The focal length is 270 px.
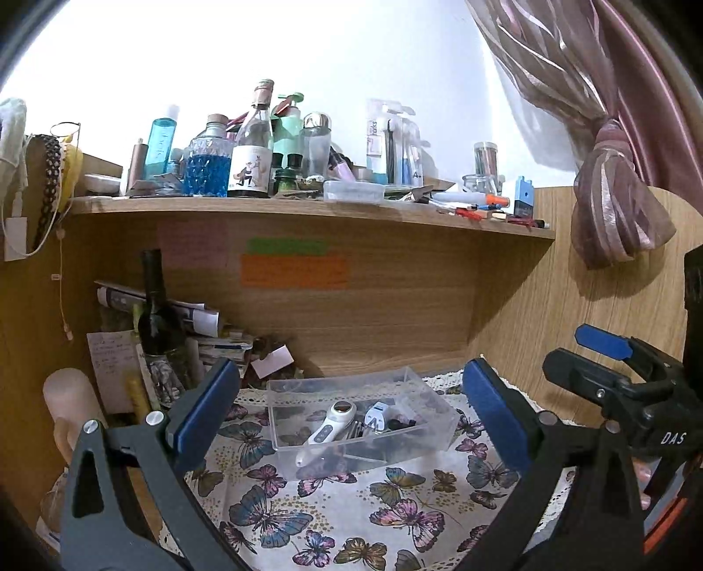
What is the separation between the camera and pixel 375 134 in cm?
43.9

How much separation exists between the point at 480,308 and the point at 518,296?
12.3 centimetres

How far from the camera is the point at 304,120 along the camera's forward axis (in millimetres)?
357

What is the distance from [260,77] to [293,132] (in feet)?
0.705

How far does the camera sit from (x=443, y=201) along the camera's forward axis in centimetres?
37.2

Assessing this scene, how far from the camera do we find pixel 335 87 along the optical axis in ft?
1.487

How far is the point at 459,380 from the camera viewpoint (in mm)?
538

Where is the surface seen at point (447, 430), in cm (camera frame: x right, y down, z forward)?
(13.8, 21.2, 33.3)

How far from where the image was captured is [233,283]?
1.548ft

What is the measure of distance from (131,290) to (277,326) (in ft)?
0.939

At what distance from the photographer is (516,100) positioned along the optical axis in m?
0.452

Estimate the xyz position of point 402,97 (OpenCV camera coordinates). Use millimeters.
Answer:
(111, -414, 490)

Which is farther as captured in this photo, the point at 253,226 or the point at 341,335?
the point at 341,335

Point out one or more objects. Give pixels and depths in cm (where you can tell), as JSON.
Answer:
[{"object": "tied curtain", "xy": [615, 220]}, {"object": "butterfly cloth", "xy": [343, 514], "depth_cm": 23.2}, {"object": "clear plastic box", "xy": [422, 387]}, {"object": "dark wine bottle", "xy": [154, 316], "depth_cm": 28.1}, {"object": "cluttered wooden shelf", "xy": [308, 207], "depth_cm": 27.0}]

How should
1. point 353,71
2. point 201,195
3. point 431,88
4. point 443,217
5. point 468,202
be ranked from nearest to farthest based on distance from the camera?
point 201,195 < point 443,217 < point 468,202 < point 353,71 < point 431,88

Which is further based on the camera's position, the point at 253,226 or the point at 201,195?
the point at 253,226

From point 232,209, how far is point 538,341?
53.2 centimetres

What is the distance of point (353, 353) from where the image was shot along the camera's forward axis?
22.14 inches
